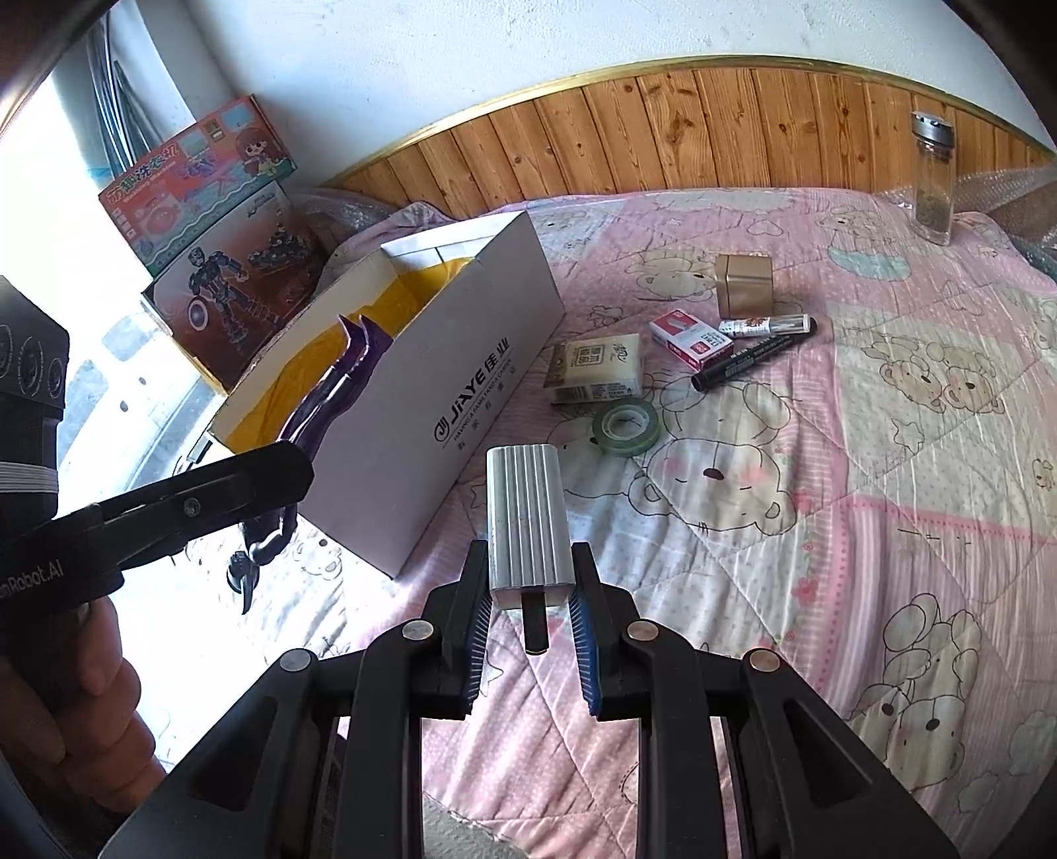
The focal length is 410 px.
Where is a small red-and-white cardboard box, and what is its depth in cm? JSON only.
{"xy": [691, 337], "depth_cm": 30.2}
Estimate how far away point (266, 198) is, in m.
0.700
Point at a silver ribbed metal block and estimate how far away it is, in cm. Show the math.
Pixel: (524, 521)
Endpoints: (488, 529), (567, 522)
Size in pixels = sqrt((567 - 488)^2 + (529 - 522)^2) = 79 px
True size: about 2.1 cm
Depth = focal length * true size / size in pixels = 410 * 2.1 / 79 = 10.9 cm
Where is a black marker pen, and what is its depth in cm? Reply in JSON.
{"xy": [754, 360], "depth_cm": 27.6}
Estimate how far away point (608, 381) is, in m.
0.298
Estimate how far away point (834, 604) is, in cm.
16.2
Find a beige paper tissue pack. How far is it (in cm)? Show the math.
Pixel: (598, 367)
Endpoints: (545, 376), (641, 365)
Size in pixels = sqrt((641 - 545)^2 + (376 - 365)^2) = 97 px
True size: about 7.6 cm
Depth = focal length * true size / size in pixels = 410 * 7.6 / 97 = 32.1 cm
